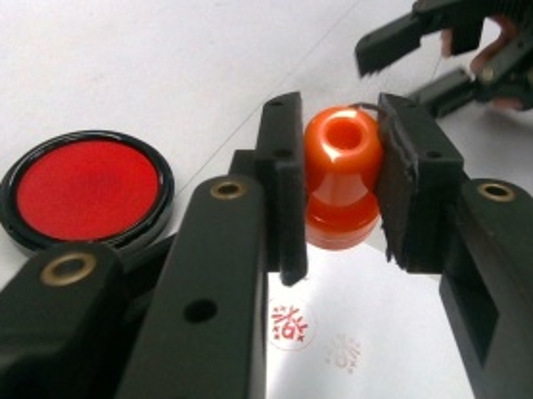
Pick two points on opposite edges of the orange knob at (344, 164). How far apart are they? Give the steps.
True size ≈ 3.7 cm
Edges: (344, 108), (344, 248)
Apparent size = 248 - 108 = 140 px
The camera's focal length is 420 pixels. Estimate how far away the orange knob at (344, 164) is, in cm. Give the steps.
Depth = focal length * true size / apparent size = 420 * 3.7 / 140 = 11.1 cm
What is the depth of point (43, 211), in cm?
16.7
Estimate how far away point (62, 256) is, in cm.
6.1
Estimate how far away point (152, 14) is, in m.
0.299
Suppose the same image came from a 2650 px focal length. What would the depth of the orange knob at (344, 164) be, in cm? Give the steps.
Depth = focal length * true size / apparent size = 2650 * 3.7 / 140 = 70.0 cm
